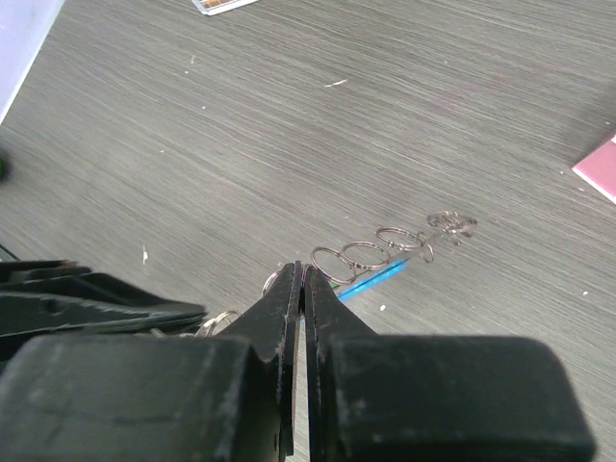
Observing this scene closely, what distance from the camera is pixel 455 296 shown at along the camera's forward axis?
347mm

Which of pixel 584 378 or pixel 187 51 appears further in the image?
pixel 187 51

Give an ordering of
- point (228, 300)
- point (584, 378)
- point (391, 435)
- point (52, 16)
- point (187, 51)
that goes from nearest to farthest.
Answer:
point (391, 435), point (584, 378), point (228, 300), point (187, 51), point (52, 16)

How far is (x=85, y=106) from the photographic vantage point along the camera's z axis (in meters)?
0.494

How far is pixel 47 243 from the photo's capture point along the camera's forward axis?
0.481 metres

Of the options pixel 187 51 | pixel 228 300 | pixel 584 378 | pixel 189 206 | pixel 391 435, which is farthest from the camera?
pixel 187 51

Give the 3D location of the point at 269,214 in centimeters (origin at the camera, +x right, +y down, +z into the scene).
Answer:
(-4.2, -1.8, 40.6)

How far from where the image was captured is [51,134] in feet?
1.649

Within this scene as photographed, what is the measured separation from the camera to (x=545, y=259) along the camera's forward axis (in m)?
0.331

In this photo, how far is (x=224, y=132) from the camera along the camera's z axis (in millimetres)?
433

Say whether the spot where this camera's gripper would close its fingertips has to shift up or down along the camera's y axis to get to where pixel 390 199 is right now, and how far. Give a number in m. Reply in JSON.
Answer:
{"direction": "up", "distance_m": 0.049}

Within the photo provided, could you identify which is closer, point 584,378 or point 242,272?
point 584,378

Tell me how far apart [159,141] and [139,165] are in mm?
39

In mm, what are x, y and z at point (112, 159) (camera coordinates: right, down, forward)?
(-248, -90, 471)

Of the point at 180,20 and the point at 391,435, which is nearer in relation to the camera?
the point at 391,435

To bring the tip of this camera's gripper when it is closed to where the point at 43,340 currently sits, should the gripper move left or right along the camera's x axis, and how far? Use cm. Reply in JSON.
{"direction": "left", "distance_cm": 2.2}

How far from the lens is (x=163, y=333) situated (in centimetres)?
21.9

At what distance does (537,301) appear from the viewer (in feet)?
1.079

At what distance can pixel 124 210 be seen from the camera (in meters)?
0.456

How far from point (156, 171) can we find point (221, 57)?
158 millimetres

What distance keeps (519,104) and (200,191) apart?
0.341 meters

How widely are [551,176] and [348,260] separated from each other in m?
0.201

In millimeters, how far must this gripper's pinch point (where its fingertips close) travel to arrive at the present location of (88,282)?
155

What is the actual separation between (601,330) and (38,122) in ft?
2.263

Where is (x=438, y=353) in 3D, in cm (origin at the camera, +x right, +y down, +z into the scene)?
(1.2, 1.1, 3.4)

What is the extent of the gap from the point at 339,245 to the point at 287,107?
0.165m

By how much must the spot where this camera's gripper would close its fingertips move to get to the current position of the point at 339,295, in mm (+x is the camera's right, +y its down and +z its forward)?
(32, 46, 224)
